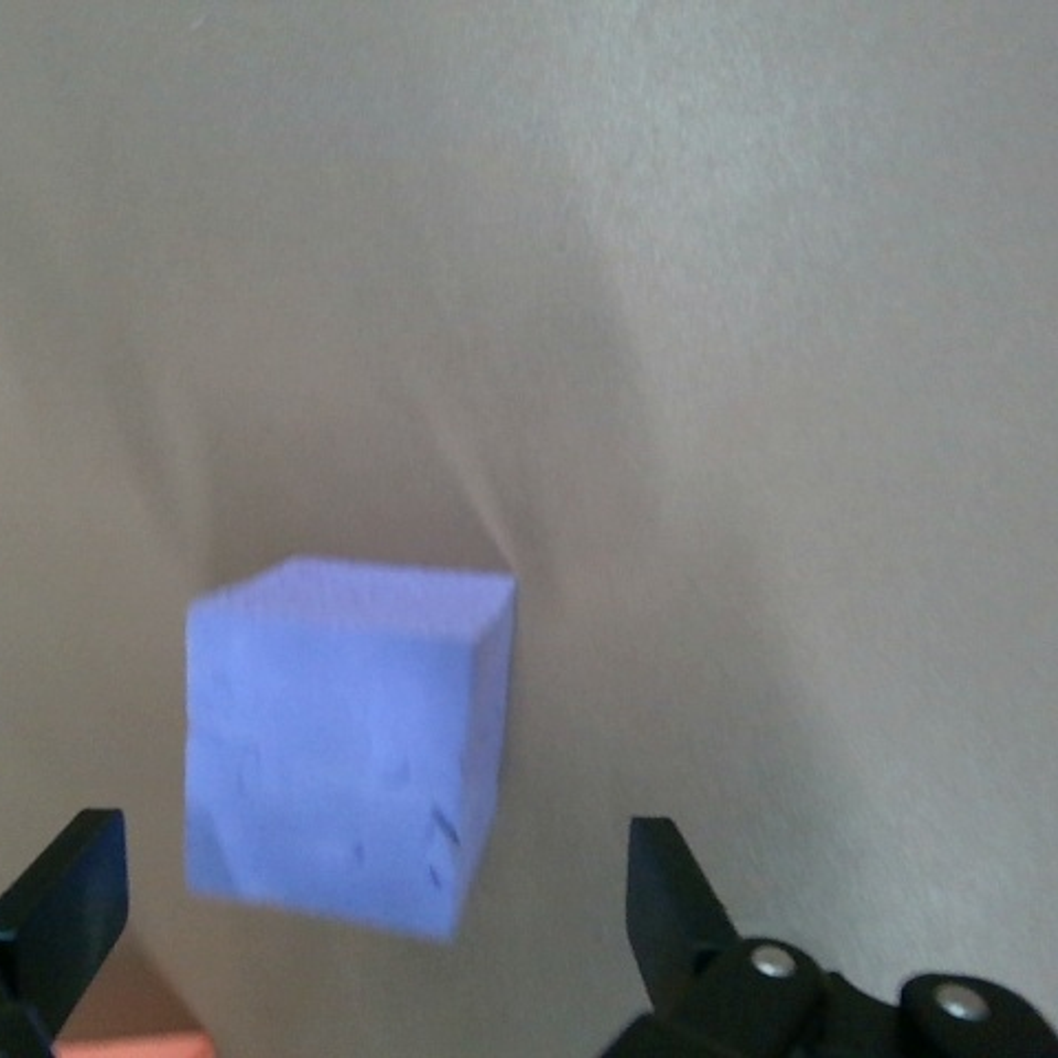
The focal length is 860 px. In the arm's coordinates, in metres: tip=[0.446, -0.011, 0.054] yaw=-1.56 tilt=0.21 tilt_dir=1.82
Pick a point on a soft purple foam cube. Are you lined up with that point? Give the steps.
Soft purple foam cube: pixel (349, 682)
Spot straight below the gripper: (385, 848)
Gap right in the image ≈ -0.006 m
Gap up in the image ≈ 0.034 m
Image right, in the arm's axes = (cos(yaw), sin(yaw)) = (cos(-1.56), sin(-1.56)) = (0.011, -1.000)
Image up, in the arm's axes = (-sin(yaw), cos(yaw)) = (1.000, 0.011)
Move = gap right * image right + gap up * image up = -0.006 * (0.011, -1.000) + 0.034 * (1.000, 0.011) = (0.034, 0.006) m
Target = tip + move = (0.446, -0.011) + (0.034, 0.006) = (0.480, -0.005) m
Length of the move = sqrt(0.034^2 + 0.006^2) = 0.035 m
Lined up (within 0.02 m)? 0.035 >= 0.02, so no
